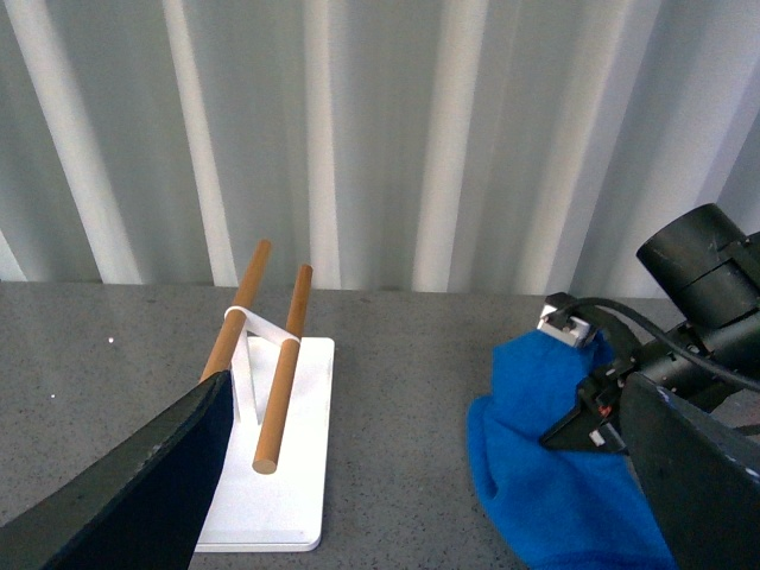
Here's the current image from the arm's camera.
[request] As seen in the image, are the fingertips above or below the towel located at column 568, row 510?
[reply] Above
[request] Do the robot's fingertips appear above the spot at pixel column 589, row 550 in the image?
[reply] Yes
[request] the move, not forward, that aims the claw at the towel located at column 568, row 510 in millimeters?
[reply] Right 135 mm and down 253 mm
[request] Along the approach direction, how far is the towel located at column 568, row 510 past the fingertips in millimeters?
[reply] 149 mm
